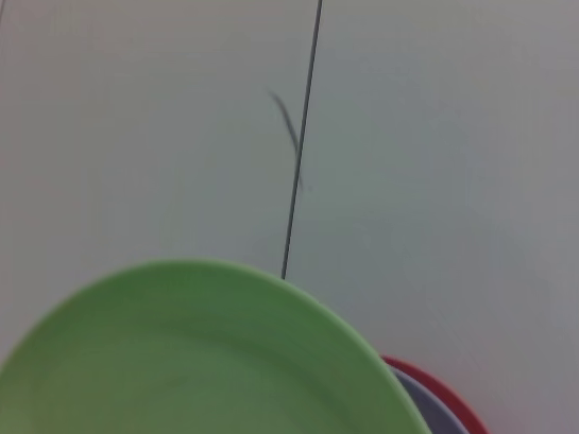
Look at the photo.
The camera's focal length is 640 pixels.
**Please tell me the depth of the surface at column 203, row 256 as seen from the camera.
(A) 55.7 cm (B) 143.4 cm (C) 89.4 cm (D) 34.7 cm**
A

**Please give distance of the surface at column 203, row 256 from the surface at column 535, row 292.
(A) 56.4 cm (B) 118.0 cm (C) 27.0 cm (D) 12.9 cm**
C

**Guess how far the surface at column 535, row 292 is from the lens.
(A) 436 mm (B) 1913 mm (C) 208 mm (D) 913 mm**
A

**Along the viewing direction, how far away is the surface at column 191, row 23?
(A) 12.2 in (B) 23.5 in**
B

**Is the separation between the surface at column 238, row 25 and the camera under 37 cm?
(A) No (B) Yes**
A

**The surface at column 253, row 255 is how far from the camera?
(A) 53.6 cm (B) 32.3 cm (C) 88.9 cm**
A

